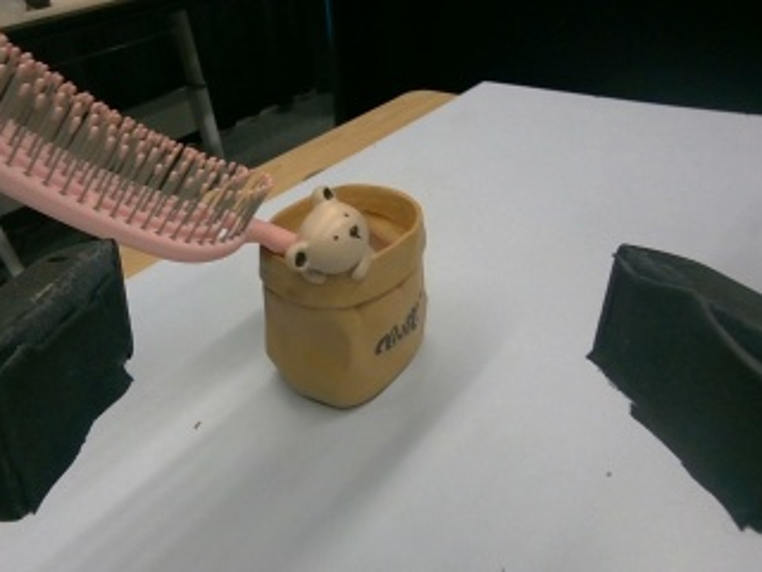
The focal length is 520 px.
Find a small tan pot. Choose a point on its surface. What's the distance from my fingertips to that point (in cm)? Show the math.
Where the fingertips would meet: pixel (372, 295), depth ~ 11.2 cm
Small tan pot: pixel (346, 325), depth ~ 21.6 cm
Ahead = object depth - fingertip depth = 21.6 - 11.2 = 10.4 cm
Right of the fingertips ~ -0.1 cm
Down from the fingertips ~ 1.4 cm
Total distance = sqrt(ahead**2 + right**2 + down**2) = sqrt(10.4**2 + (-0.1)**2 + 1.4**2) = 10.5 cm
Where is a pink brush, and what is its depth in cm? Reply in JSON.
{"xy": [22, 129], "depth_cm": 13.7}
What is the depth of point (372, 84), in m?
1.525
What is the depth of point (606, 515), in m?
0.192
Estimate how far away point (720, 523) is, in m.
0.186
